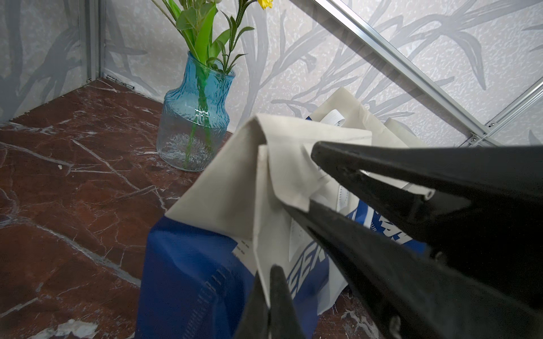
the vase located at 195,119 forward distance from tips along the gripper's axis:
0.278 m.
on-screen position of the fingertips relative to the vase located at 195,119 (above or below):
Below.
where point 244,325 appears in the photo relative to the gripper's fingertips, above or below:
Below.
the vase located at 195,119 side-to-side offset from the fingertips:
Left by 0.134 m.
